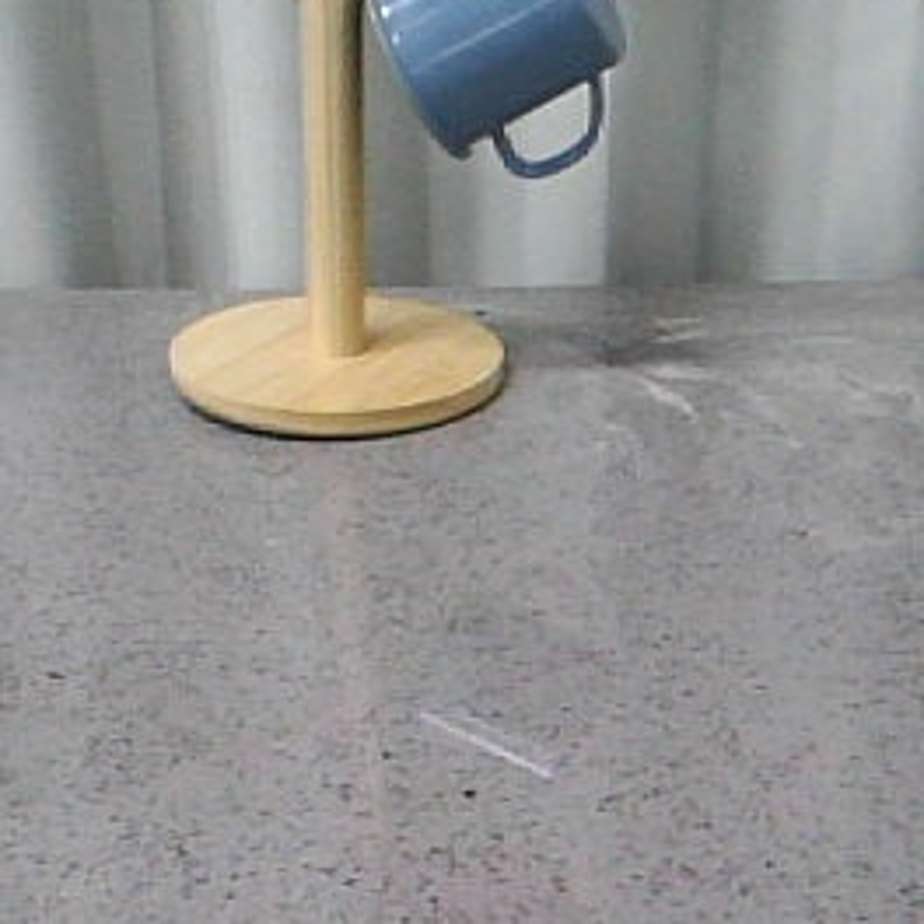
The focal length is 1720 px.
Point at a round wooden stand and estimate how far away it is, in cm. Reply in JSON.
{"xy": [250, 369], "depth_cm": 63.9}
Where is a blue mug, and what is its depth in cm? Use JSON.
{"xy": [498, 12], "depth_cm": 56.2}
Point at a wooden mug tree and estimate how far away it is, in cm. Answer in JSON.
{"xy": [344, 358], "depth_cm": 64.9}
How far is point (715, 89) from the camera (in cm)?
77.3
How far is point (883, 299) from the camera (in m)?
0.75
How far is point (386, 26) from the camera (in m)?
0.57
